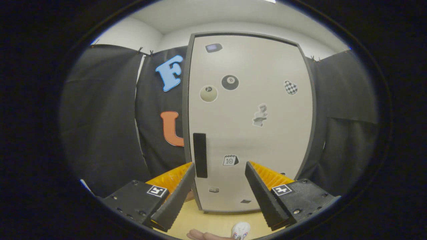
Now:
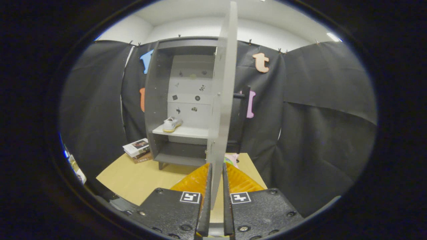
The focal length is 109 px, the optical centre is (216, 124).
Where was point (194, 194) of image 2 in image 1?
on the gripper
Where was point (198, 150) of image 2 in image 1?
hidden
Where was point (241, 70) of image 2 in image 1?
hidden
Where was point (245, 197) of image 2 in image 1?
on the gripper
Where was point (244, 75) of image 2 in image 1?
hidden
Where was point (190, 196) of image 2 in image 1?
on the gripper
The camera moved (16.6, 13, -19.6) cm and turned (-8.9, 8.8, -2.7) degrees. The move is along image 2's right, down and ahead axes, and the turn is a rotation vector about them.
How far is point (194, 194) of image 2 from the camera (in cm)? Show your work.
In image 1: it moves with the camera, so can't triangulate
Depth ~ 6.5 cm
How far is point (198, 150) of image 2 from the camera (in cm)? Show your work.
In image 1: hidden, so can't triangulate
Depth ~ 73.0 cm
